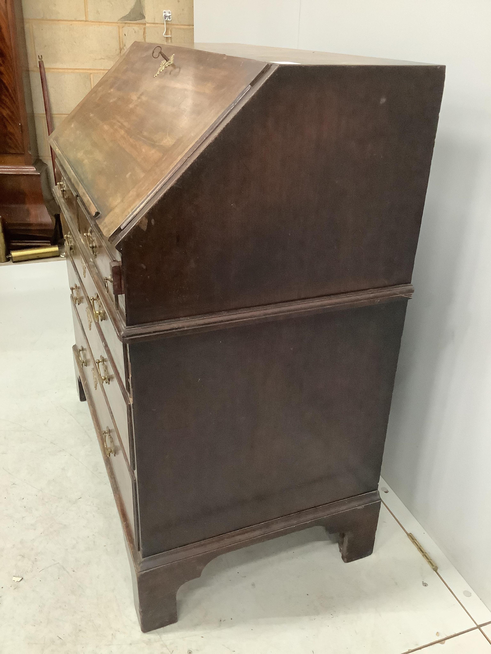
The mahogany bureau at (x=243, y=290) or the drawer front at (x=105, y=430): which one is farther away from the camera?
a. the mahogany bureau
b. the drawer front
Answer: b
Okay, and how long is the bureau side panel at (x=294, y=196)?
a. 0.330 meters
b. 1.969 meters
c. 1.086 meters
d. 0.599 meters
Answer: d
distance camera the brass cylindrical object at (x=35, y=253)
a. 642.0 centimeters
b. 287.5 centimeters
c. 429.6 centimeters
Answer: b
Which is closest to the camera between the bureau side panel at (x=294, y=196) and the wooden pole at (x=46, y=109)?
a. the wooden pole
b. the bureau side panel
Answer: b
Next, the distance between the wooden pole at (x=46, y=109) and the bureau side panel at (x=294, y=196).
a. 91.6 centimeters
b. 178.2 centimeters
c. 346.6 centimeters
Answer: b
